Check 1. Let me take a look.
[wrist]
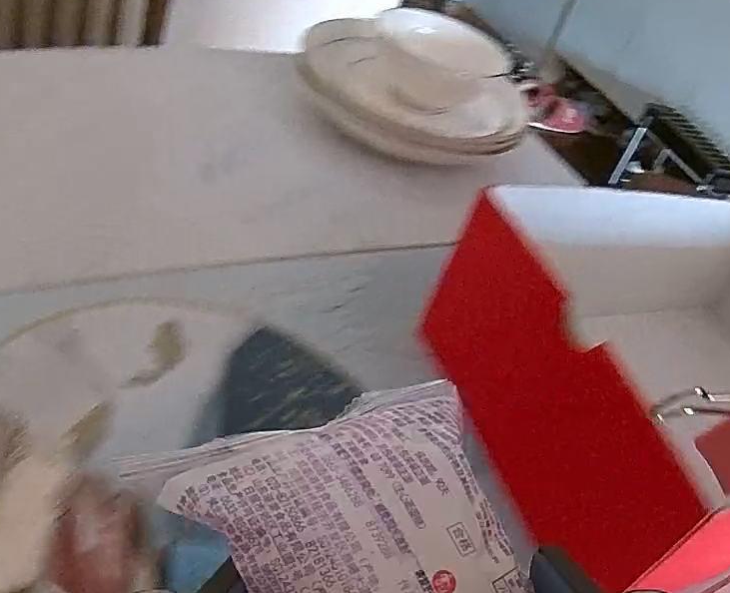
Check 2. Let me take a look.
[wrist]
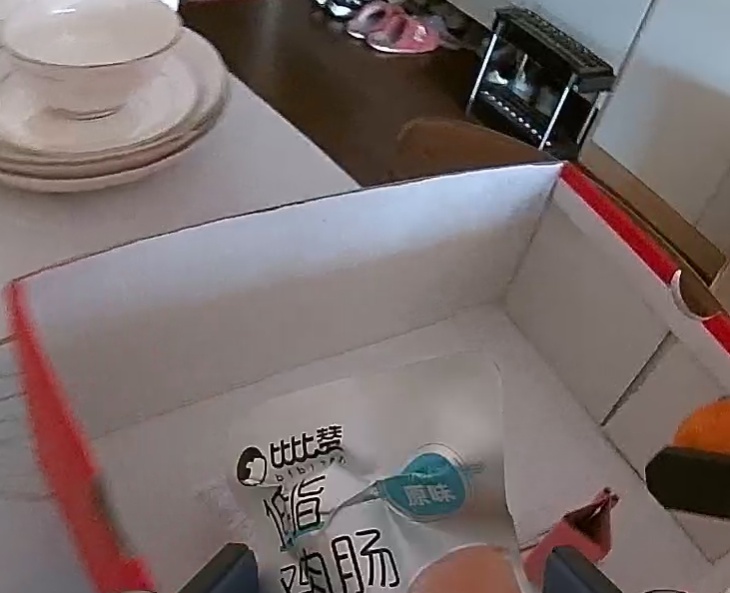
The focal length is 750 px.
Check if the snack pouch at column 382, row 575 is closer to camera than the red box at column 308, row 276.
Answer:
yep
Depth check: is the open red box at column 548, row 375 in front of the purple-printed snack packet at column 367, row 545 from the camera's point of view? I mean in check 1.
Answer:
nope
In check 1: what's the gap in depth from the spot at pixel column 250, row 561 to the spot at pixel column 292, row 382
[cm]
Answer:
roughly 27.3 cm
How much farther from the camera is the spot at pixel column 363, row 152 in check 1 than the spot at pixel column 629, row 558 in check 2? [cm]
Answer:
25.3 cm
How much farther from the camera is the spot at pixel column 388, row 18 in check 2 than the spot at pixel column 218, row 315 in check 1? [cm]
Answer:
202.5 cm
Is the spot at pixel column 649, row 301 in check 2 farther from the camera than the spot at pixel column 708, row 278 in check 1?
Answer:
nope
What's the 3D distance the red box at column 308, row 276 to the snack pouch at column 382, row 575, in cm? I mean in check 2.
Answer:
roughly 21.3 cm
